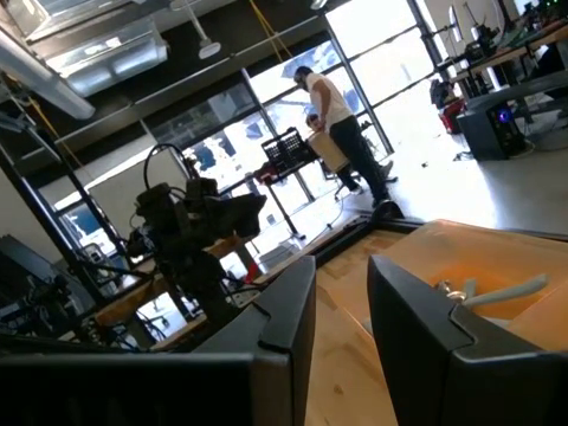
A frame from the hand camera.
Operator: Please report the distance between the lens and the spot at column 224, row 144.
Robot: It's 477.7 centimeters away.
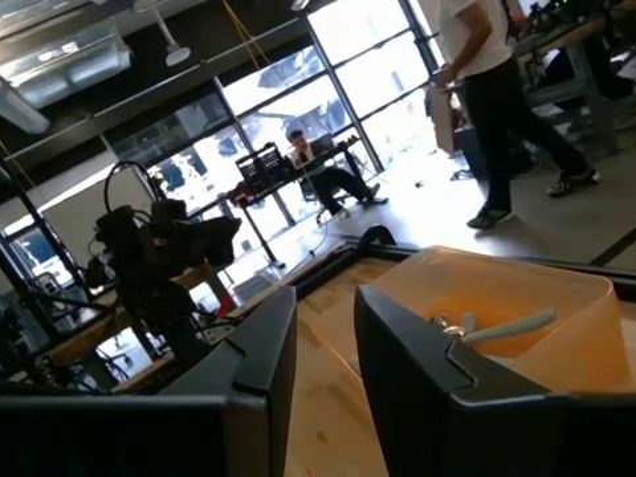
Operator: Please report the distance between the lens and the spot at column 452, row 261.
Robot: It's 49.8 centimeters away.
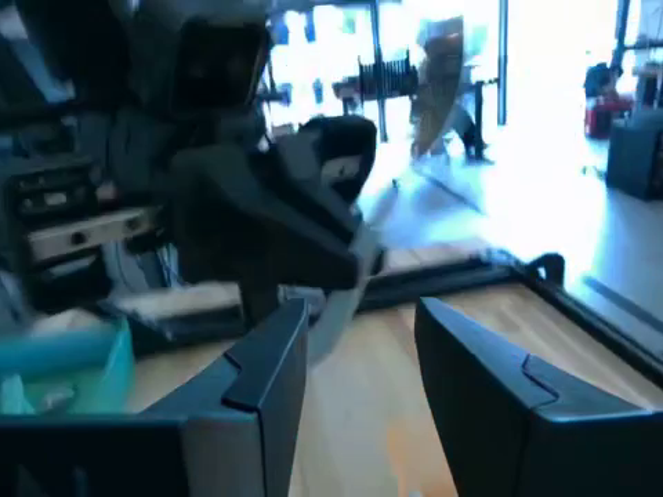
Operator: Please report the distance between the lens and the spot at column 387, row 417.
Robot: It's 43.7 centimeters away.
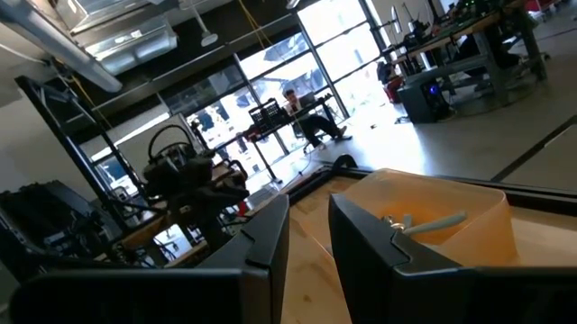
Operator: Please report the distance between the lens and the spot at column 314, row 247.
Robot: It's 52.9 centimeters away.
